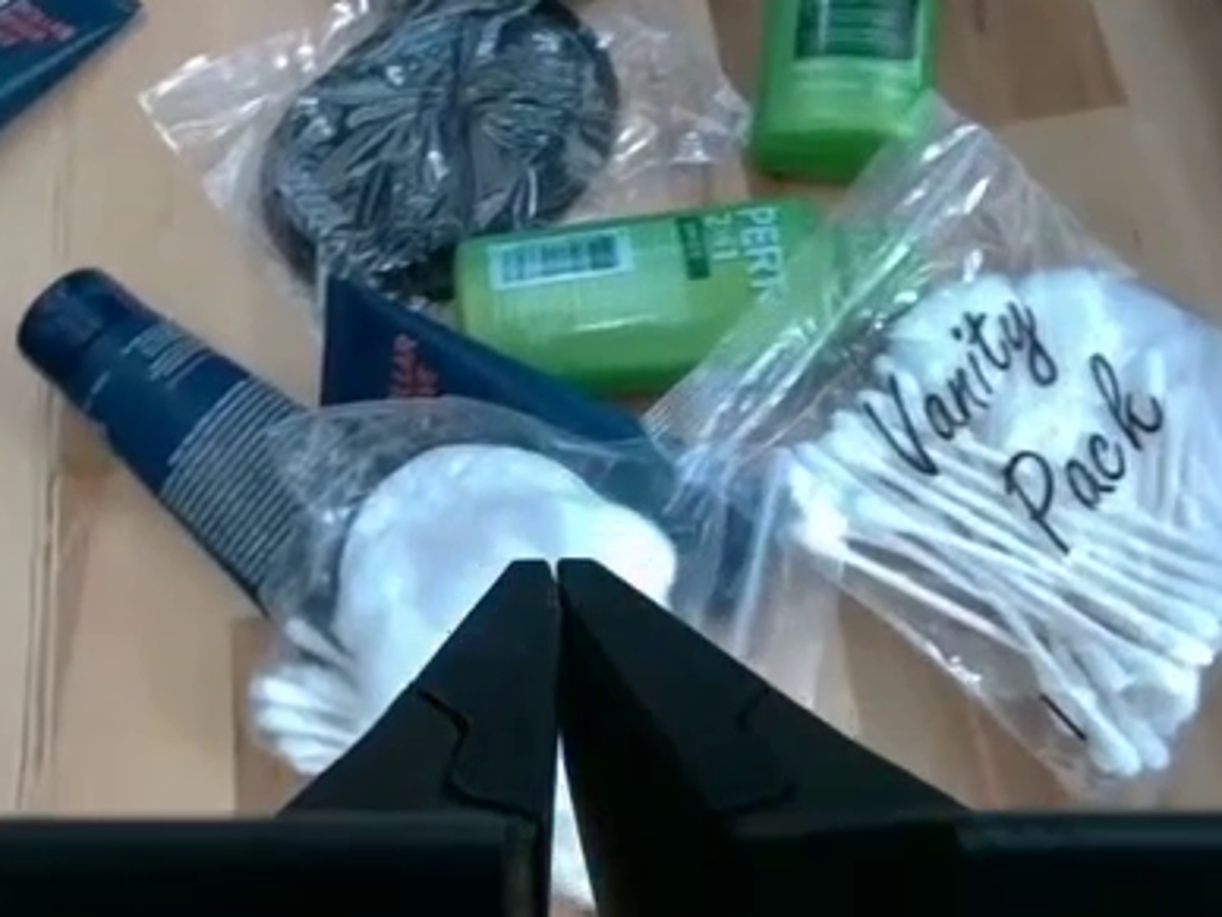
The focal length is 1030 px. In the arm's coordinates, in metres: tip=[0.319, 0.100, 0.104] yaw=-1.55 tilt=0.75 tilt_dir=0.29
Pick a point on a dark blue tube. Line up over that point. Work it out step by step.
Dark blue tube: pixel (165, 404)
Going straight down, the gripper lands at: (650, 696)
Offset right in the picture: about -0.102 m
Offset up in the picture: about 0.061 m
Picture right, in the arm's axes = (cos(yaw), sin(yaw)) = (cos(-1.55), sin(-1.55)) = (0.021, -1.000)
Picture up, in the arm's axes = (-sin(yaw), cos(yaw)) = (1.000, 0.021)
Move = offset right * picture right + offset up * picture up = -0.102 * (0.021, -1.000) + 0.061 * (1.000, 0.021) = (0.059, 0.103) m
New position = tip + move = (0.319, 0.100) + (0.059, 0.103) = (0.378, 0.203) m
Length of the move = sqrt(0.059^2 + 0.103^2) = 0.119 m
Lined up to begin with (within 0.02 m)? 0.119 >= 0.02, so no
